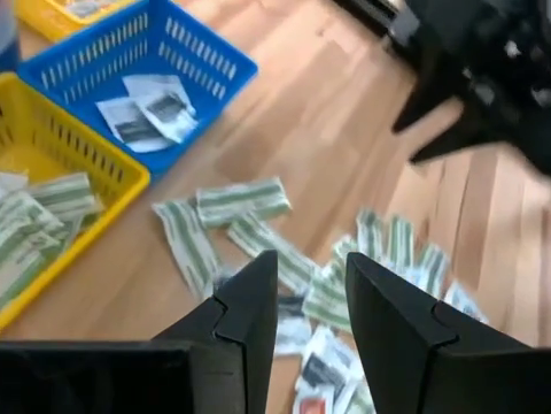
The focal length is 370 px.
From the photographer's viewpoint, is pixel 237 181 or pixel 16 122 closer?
pixel 16 122

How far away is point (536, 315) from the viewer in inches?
16.31

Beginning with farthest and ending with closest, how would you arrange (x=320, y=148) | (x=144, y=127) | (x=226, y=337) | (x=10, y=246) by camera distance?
(x=320, y=148), (x=144, y=127), (x=10, y=246), (x=226, y=337)

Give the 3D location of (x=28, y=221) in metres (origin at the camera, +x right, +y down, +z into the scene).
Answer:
(-0.153, 0.009, 0.229)

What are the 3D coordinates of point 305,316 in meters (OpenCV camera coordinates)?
(0.025, 0.089, 0.301)

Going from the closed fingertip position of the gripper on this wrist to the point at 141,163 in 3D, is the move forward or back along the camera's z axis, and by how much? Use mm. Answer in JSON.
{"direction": "forward", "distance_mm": 135}

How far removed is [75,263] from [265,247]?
14.3 cm

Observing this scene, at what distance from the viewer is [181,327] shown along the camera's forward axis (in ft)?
0.210

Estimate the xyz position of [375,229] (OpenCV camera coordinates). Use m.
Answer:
(0.101, 0.023, 0.374)

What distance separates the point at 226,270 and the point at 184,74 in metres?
0.199

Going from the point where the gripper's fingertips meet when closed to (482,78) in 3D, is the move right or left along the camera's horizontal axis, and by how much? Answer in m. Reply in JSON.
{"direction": "right", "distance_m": 0.128}

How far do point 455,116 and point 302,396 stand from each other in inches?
17.76

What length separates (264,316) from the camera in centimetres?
7.8

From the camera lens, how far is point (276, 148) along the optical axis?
374 millimetres

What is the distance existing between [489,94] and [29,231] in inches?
12.15

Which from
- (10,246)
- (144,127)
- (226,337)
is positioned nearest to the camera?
(226,337)

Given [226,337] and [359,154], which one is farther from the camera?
[359,154]

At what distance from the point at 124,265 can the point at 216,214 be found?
0.269 ft

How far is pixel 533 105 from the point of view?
22.8 centimetres

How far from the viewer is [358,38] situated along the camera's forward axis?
53.1 centimetres

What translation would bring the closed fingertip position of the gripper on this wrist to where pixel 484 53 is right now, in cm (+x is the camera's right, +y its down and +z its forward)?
(11.0, -10.9, 10.4)

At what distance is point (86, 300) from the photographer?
0.246 meters

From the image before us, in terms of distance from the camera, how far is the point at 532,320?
407 millimetres

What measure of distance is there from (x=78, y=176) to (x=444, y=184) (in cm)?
39.9

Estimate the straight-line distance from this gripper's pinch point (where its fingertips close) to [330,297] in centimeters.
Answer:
21.9

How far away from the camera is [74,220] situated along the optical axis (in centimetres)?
25.0
